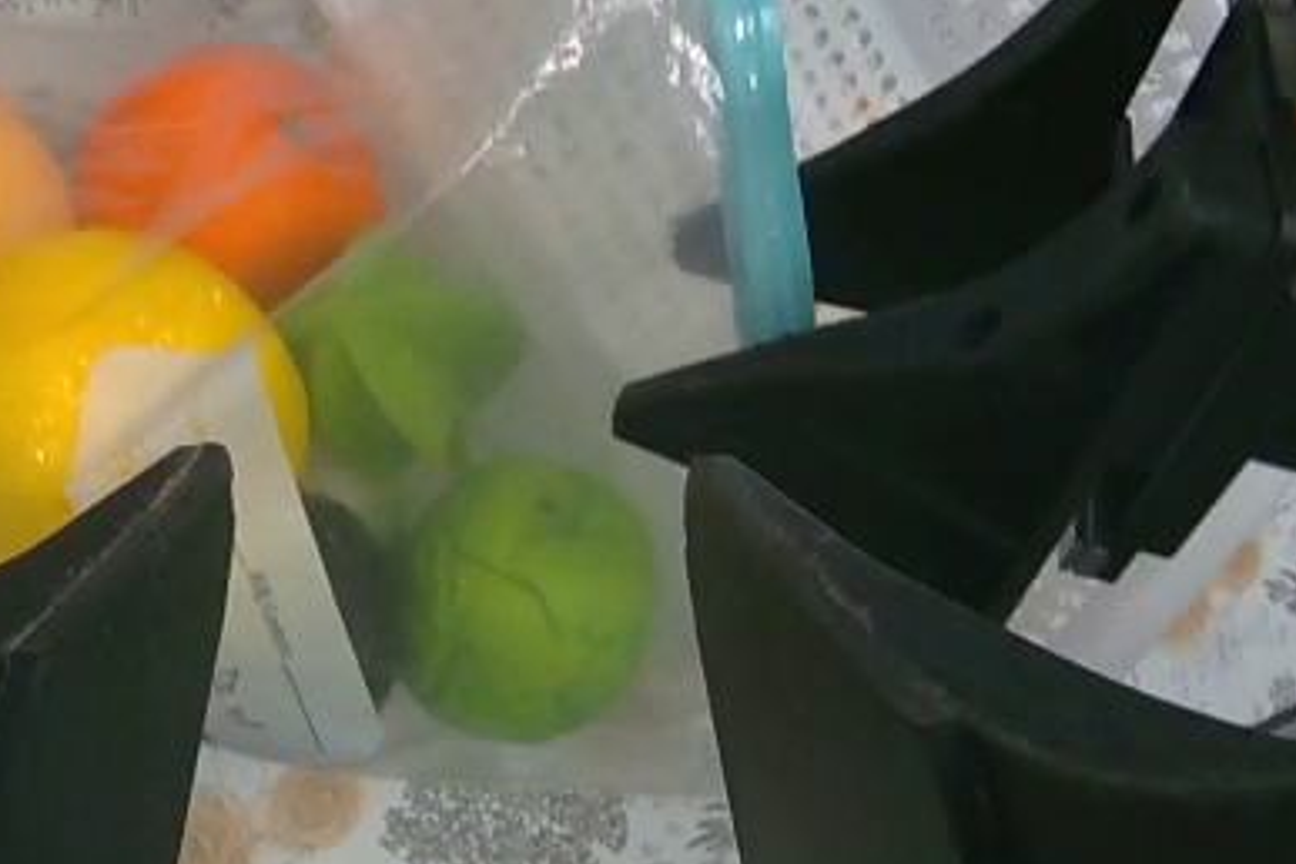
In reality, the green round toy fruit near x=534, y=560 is 6.0 centimeters wide.
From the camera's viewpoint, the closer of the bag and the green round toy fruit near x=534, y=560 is the bag.
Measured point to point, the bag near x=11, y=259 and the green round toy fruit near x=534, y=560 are 13.2 centimeters apart.
